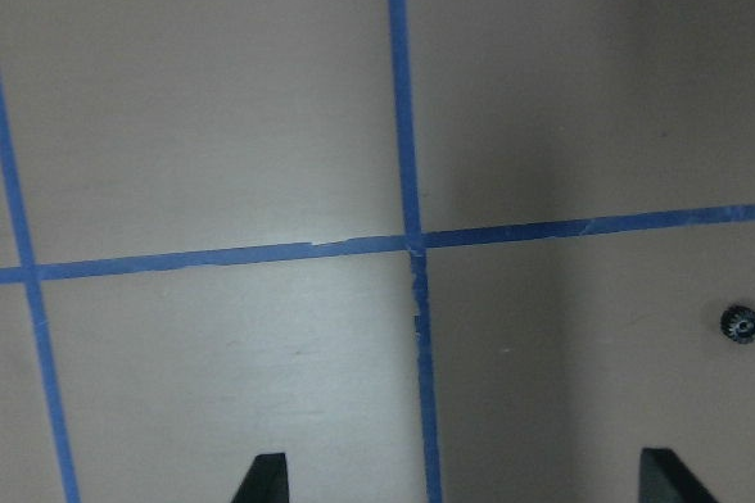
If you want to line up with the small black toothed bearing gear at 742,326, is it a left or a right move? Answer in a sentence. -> For alignment with the small black toothed bearing gear at 742,326, the direction of travel is right.
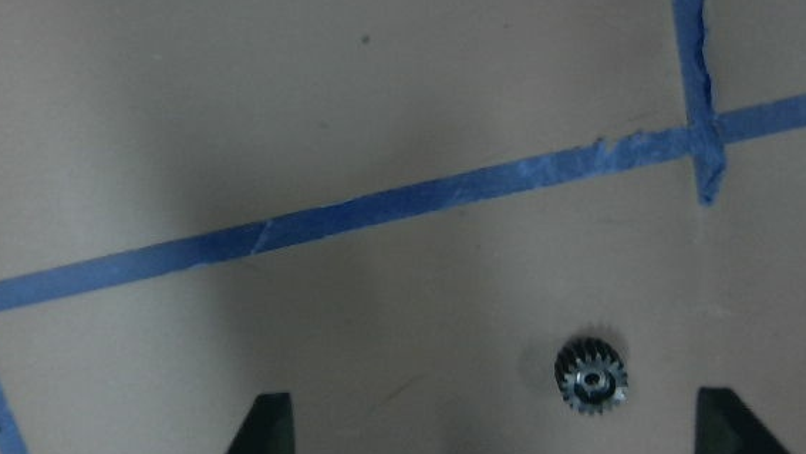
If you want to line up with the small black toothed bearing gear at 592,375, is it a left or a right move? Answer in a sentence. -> For alignment with the small black toothed bearing gear at 592,375, the direction of travel is right.
